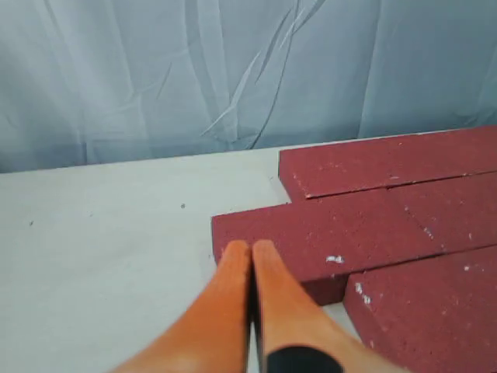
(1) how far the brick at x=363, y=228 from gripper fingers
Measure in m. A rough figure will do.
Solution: about 0.35 metres
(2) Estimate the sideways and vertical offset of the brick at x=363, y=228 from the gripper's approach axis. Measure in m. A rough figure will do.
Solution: right 0.13 metres; down 0.15 metres
